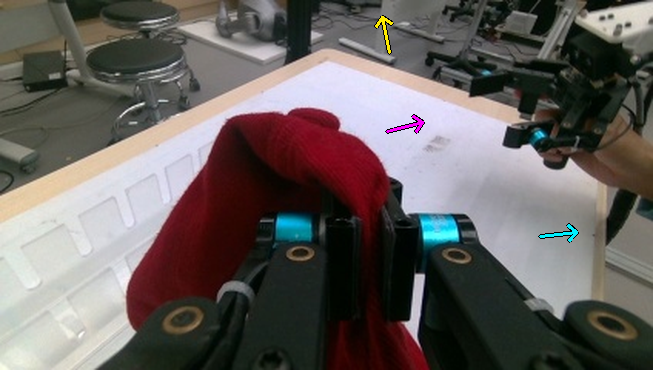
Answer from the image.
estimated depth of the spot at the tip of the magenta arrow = 532 mm
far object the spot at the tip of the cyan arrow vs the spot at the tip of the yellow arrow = the spot at the tip of the yellow arrow
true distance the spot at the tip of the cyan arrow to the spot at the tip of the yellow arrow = 2266 mm
